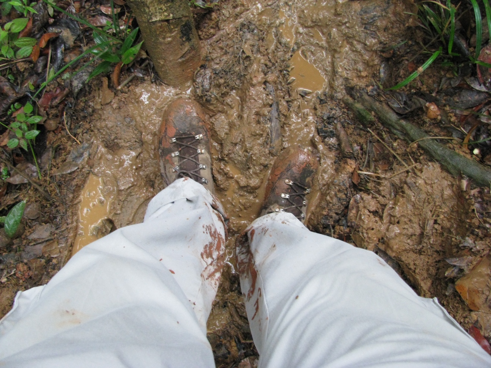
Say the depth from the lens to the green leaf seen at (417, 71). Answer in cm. 62.8 centimetres from the camera.
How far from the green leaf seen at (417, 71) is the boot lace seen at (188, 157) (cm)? It comes to 48.0 centimetres.
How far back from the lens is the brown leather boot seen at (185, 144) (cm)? Around 73.8 centimetres.
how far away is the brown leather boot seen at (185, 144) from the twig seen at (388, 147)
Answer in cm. Estimated: 42.4 centimetres.
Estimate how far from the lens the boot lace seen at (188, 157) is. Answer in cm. The depth is 73.6 centimetres.
